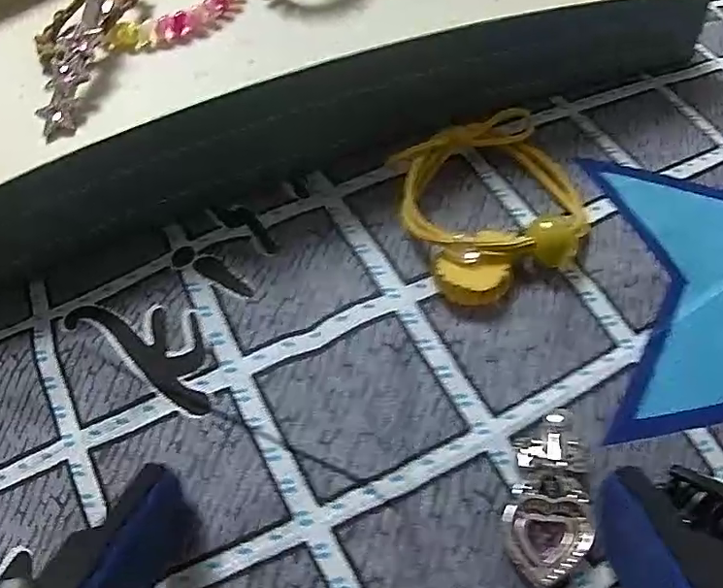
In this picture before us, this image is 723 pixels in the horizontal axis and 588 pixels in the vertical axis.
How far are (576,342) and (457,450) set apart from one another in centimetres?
4.0

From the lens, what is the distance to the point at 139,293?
14.7cm

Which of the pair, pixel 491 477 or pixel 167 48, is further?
pixel 167 48

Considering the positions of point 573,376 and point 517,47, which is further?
point 517,47

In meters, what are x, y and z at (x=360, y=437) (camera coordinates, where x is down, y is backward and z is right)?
(0.030, -0.125, 0.000)

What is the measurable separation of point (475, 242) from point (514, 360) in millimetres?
30

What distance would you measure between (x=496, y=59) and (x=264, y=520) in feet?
0.448

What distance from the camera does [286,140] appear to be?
6.07 inches

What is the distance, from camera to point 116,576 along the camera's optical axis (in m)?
0.081

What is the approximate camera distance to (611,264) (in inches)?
5.80

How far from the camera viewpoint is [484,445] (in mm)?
123

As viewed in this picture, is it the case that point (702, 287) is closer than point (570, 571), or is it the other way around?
point (570, 571)

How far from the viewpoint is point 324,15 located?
0.212 metres

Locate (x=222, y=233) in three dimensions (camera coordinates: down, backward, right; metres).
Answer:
(-0.016, -0.157, -0.037)

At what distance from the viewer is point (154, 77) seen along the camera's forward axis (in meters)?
0.196

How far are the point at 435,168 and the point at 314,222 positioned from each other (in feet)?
0.119

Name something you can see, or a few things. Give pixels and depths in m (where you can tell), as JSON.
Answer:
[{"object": "green tray", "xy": [287, 132], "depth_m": 0.153}, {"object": "silver heart pendant", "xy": [546, 525], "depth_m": 0.110}, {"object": "pink-yellow bead bracelet", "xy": [190, 6]}, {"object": "yellow hair tie", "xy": [481, 229]}]

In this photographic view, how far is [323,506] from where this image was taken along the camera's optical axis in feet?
0.384
